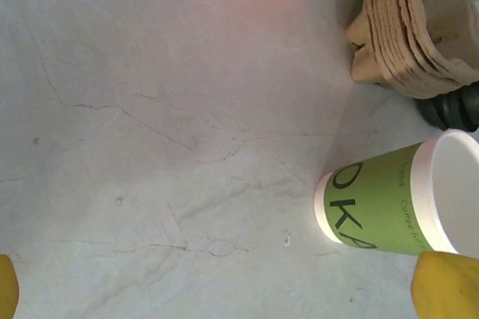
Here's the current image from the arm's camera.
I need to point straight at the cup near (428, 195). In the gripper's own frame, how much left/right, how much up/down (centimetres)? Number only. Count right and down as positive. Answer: (12.9, 7.0)
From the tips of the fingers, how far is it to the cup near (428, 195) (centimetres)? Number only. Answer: 19.3
